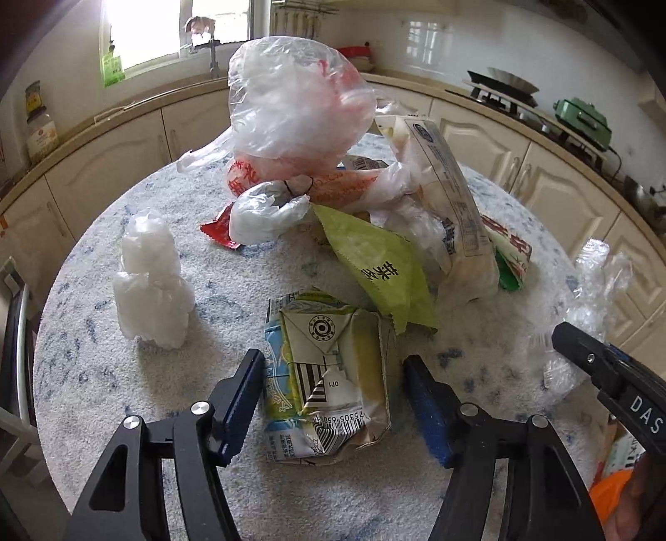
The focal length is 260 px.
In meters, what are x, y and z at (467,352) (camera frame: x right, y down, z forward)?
(0.075, 0.034, 0.128)

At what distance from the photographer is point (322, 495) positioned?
0.267ft

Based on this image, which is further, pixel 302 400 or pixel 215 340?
pixel 215 340

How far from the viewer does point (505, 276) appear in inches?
6.27

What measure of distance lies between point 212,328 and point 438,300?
128mm

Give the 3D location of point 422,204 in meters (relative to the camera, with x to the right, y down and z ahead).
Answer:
(0.052, -0.051, 0.140)

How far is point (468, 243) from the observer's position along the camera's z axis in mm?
130

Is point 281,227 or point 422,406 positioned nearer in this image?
point 422,406

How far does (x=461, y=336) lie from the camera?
13.4 cm

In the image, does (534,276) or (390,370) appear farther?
(534,276)

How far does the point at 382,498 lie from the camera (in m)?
0.081

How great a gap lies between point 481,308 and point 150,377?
0.648 ft

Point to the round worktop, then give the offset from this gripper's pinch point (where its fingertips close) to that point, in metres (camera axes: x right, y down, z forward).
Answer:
(124, 375), offset (-0.114, 0.011, -0.028)

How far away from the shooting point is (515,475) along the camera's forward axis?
0.050 m

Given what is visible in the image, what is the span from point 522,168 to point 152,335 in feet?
3.161

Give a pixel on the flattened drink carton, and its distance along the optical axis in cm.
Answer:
[328,375], 9.7 cm

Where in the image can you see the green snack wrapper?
(378, 269)

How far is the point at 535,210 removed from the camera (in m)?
0.645

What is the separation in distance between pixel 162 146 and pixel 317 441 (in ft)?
2.812

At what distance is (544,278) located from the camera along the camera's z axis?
6.81 inches
